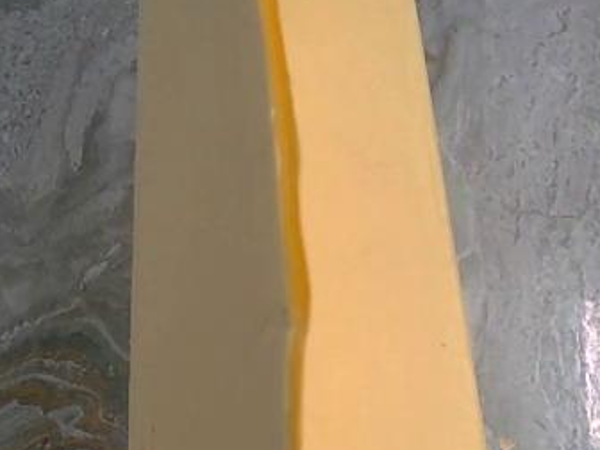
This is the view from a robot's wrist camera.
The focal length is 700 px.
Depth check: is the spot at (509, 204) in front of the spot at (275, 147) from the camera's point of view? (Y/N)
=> N
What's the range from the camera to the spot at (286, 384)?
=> 6.7 cm
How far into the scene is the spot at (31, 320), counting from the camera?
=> 18.8 cm
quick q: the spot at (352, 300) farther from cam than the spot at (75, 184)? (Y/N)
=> N
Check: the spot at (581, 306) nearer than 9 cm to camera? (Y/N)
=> N
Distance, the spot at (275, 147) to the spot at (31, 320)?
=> 13.4 cm
